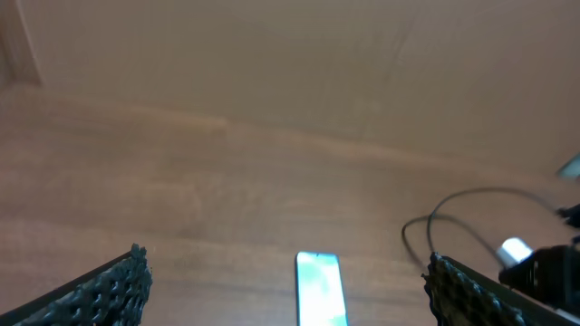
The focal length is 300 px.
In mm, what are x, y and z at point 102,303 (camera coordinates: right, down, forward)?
(-48, 36, 74)

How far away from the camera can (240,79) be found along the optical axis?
70.9 centimetres

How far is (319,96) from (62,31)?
0.587 metres

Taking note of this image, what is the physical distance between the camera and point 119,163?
578 mm

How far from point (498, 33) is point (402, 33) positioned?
0.219 m

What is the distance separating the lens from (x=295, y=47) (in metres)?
0.665

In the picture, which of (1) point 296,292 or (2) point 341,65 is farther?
(2) point 341,65

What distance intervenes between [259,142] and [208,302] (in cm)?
39.5

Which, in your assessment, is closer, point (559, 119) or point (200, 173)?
point (200, 173)

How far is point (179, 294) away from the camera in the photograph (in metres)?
0.421

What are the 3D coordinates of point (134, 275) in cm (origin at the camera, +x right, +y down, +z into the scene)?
(-4.7, 3.4, 8.8)

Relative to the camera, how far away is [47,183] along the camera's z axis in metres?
0.507

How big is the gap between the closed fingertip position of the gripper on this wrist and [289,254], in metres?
0.432

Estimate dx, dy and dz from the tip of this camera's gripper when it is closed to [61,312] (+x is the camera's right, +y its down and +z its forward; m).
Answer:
(-0.047, -0.003, -0.034)

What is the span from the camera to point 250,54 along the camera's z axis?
0.673m

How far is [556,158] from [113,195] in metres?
1.195

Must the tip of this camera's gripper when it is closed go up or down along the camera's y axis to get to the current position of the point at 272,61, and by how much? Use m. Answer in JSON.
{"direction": "up", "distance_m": 0.272}

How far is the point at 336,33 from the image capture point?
0.647 metres

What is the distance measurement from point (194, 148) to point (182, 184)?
110 millimetres

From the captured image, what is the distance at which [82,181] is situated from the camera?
0.526 metres

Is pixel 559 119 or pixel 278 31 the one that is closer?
pixel 278 31

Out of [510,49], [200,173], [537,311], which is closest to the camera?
[537,311]

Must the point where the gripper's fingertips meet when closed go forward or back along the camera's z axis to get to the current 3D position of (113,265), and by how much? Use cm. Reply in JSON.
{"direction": "back", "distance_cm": 1.7}

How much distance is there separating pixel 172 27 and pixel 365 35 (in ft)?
1.383

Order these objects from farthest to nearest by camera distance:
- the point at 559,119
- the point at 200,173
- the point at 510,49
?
the point at 559,119, the point at 510,49, the point at 200,173

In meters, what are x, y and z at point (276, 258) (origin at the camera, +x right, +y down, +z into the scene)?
(-0.024, 0.161, 0.499)

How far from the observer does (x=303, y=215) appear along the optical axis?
58.2 centimetres
